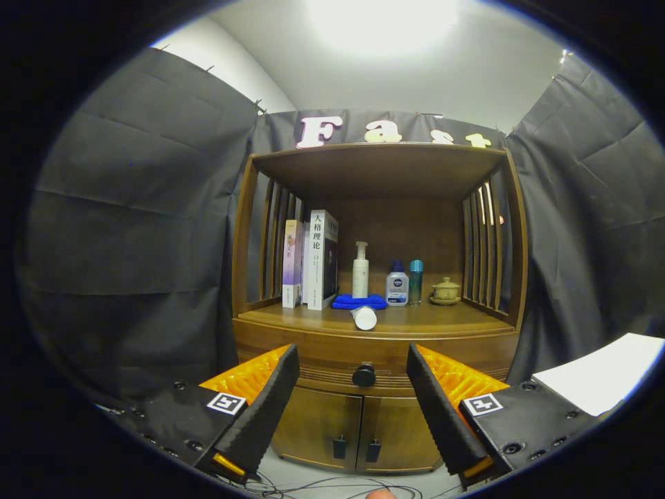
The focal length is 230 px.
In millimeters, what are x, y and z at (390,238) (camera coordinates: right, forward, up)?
(182, 700, 42)

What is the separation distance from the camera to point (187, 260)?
0.805m

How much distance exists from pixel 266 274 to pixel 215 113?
1.158m

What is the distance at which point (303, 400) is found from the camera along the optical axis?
13.87 inches

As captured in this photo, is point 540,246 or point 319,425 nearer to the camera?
point 319,425

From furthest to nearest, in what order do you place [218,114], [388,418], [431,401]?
[218,114]
[388,418]
[431,401]

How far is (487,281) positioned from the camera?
441 millimetres

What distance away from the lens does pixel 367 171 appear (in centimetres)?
51.7

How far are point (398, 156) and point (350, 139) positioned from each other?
3.380ft

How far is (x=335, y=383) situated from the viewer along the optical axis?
0.342m

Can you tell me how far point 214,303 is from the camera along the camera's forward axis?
845mm

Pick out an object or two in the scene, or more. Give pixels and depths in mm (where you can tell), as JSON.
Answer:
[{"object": "folded blue cloth", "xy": [359, 301]}, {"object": "wooden cabinet", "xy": [375, 333], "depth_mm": 347}, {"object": "floor", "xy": [326, 482]}, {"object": "teal bottle", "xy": [416, 281], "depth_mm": 570}]

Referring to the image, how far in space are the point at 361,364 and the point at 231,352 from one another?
78.8cm

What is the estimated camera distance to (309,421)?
343mm

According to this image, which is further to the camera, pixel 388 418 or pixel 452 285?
pixel 452 285

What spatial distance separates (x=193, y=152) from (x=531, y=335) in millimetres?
1952

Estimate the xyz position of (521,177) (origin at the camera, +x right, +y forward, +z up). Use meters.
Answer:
(1.261, 1.069, 0.593)

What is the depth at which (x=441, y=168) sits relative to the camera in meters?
0.450
